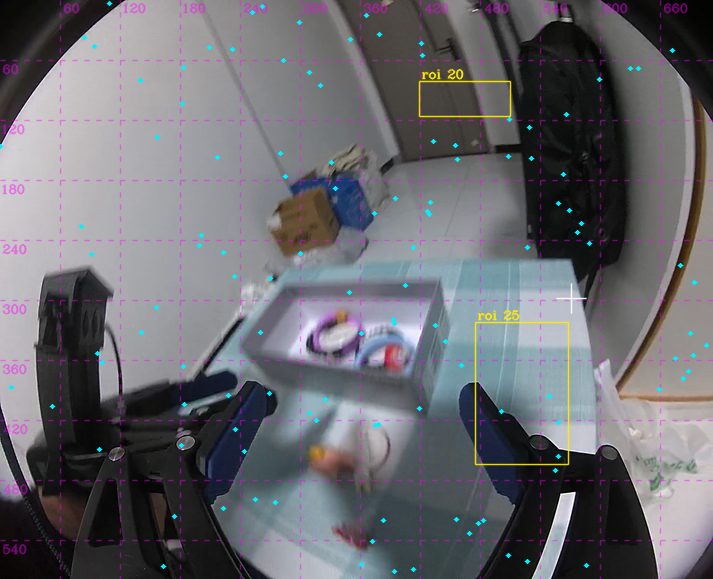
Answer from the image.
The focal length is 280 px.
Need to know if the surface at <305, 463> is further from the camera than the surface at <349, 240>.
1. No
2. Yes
1
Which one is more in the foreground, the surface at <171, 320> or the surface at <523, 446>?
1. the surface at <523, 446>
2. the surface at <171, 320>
1
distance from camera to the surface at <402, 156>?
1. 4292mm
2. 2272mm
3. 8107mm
2
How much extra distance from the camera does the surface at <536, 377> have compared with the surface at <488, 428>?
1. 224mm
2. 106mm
2
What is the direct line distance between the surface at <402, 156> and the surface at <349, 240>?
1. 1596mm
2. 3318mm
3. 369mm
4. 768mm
1
